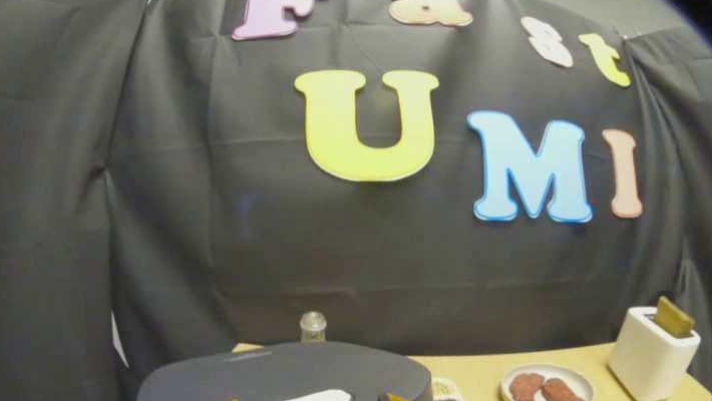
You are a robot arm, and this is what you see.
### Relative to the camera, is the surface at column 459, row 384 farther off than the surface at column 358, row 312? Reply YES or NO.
NO

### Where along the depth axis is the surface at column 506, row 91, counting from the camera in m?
0.733 metres

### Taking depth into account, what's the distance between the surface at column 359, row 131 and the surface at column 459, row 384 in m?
0.658 metres

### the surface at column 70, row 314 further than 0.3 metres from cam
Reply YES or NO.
YES

